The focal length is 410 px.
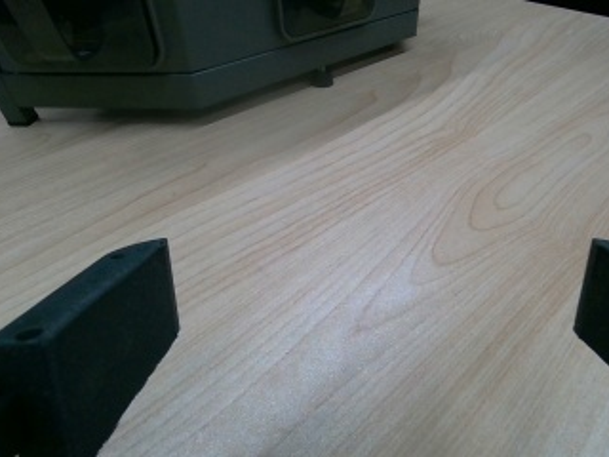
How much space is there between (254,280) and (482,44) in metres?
0.266

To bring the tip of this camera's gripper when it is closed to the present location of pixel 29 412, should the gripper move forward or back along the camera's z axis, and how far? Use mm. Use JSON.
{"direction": "back", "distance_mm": 56}

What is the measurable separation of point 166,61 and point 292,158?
0.228ft

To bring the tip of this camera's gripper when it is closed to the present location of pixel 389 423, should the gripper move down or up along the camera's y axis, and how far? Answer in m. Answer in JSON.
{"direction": "down", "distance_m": 0.041}

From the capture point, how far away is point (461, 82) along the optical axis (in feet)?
0.814

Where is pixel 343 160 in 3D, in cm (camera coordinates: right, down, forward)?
(1.8, -3.1, 18.7)

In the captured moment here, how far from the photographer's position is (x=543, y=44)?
0.970 ft

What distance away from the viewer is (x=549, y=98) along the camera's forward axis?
230 millimetres

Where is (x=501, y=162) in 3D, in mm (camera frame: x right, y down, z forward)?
(90, -30, 182)

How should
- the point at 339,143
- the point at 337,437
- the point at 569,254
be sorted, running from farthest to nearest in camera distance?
the point at 339,143
the point at 569,254
the point at 337,437

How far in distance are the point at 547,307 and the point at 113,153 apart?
188mm

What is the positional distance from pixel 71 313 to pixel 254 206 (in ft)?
0.349

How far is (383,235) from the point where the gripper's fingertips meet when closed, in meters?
0.039

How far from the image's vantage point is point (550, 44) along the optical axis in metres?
0.295

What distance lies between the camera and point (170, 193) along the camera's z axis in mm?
172

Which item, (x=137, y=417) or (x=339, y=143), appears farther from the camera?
(x=339, y=143)

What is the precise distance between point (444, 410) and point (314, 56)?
0.196 meters

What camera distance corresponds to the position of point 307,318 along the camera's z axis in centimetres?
12.5

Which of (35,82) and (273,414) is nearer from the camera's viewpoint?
(273,414)

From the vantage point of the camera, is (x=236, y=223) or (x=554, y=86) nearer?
(x=236, y=223)

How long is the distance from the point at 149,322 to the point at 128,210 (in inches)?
3.86

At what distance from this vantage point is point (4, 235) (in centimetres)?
15.7

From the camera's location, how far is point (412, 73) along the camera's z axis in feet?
0.850

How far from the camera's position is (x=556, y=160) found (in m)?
0.182

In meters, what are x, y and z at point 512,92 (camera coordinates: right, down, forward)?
(0.124, -0.081, 0.236)

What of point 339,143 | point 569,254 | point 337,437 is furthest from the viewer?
point 339,143

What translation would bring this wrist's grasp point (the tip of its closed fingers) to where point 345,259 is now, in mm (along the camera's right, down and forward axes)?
(-3, 3, 29)
